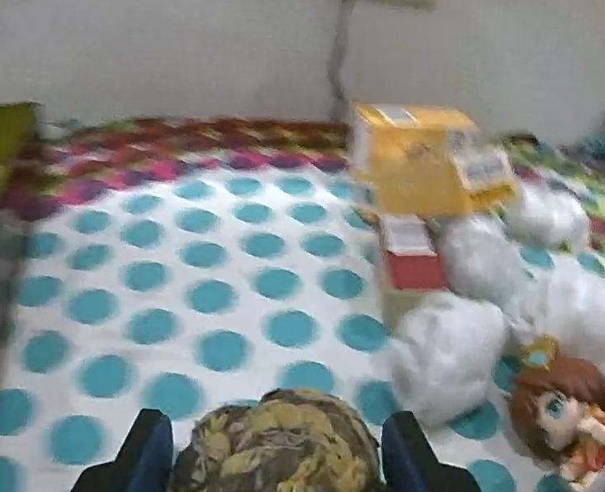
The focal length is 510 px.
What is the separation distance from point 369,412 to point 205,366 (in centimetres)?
7.3

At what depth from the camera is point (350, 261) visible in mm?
281

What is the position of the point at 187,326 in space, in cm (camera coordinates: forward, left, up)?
(22.9, 5.4, -3.7)

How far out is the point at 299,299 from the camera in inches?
9.93

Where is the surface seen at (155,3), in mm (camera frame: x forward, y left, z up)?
(371, 118, 203)

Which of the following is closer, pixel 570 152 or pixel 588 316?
pixel 588 316

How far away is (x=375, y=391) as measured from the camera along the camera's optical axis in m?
0.209

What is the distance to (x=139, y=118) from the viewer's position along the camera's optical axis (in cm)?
42.0

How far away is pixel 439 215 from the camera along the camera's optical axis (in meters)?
0.260

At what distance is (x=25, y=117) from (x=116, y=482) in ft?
1.009

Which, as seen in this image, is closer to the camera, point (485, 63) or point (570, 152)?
point (485, 63)

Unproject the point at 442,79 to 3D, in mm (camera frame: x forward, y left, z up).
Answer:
(434, -129, 154)

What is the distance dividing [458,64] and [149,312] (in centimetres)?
35.1

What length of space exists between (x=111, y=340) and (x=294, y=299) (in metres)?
0.092

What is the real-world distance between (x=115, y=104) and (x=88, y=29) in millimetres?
74

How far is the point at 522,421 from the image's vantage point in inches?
7.37

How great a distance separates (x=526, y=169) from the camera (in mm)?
419

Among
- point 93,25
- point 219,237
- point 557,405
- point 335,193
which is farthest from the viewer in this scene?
point 93,25

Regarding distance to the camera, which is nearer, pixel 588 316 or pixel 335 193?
pixel 588 316

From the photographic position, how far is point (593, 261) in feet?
1.020

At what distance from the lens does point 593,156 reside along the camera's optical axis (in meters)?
0.476

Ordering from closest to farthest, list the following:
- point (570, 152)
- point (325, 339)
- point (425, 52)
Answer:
point (325, 339) < point (425, 52) < point (570, 152)

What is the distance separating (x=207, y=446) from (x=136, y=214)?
224mm
